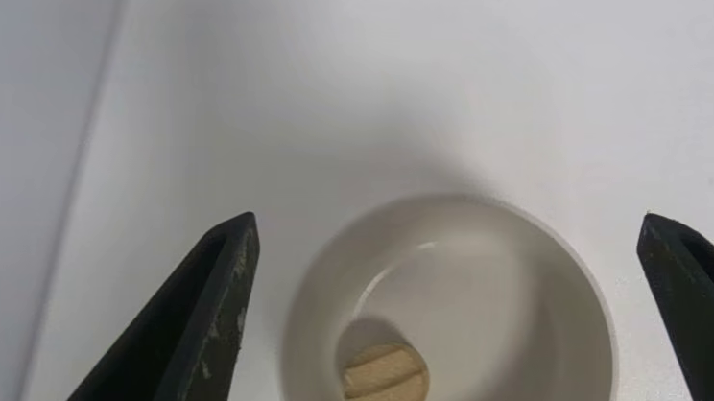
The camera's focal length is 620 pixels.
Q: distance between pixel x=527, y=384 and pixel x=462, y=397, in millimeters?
Looks like 27 millimetres.
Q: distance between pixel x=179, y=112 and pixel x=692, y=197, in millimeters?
Looks like 235 millimetres.
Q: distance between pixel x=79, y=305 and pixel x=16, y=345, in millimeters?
Looks like 33 millimetres.
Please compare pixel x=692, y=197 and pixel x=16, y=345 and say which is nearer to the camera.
Pixel x=692, y=197 sits closer.
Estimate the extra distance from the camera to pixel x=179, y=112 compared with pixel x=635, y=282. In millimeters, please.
Close to 61 millimetres.
